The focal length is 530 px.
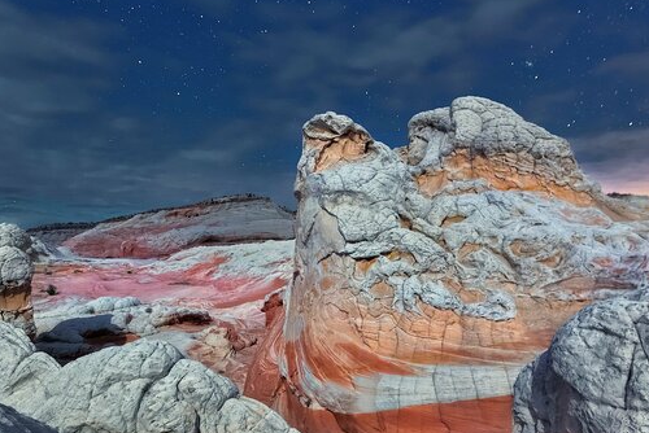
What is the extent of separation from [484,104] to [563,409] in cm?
454

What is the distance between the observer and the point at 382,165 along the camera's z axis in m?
6.31

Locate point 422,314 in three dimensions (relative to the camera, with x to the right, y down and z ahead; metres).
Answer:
(1.01, 1.01, 5.39)

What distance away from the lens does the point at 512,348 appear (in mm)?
5082

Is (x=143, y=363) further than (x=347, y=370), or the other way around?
(x=347, y=370)

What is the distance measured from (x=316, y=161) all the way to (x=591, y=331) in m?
4.49

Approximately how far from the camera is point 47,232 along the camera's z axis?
4199cm

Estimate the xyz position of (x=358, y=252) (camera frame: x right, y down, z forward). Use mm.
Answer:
(381, 393, 5776)

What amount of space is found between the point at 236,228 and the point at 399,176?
2575 centimetres

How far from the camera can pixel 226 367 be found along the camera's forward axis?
8474 millimetres

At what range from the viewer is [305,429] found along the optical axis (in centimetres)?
572

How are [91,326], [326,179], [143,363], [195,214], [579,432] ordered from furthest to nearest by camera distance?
1. [195,214]
2. [91,326]
3. [326,179]
4. [143,363]
5. [579,432]

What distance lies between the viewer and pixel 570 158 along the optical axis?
6162 mm

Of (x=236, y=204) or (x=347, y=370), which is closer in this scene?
(x=347, y=370)

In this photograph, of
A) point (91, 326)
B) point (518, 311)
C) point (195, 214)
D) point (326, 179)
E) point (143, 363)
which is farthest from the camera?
point (195, 214)

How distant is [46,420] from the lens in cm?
406

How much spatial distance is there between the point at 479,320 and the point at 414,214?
1.39 metres

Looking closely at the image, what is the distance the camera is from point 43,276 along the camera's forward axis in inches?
708

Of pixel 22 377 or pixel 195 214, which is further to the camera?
pixel 195 214

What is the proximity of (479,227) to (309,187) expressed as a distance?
6.85ft

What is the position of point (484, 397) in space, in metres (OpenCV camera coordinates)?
(1.50, 1.69, 4.86)

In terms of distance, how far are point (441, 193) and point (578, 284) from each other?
70.0 inches

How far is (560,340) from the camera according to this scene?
2875 millimetres
